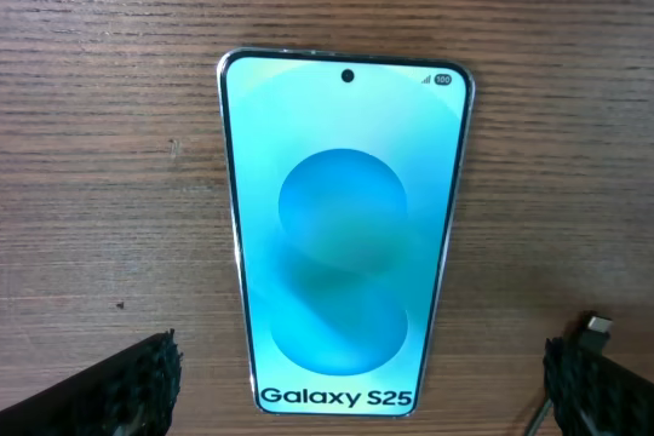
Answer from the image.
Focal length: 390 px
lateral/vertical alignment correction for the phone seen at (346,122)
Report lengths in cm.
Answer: Needs 0.6 cm to the left and 4.7 cm up to point at the phone.
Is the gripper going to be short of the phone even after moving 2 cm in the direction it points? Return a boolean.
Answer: true
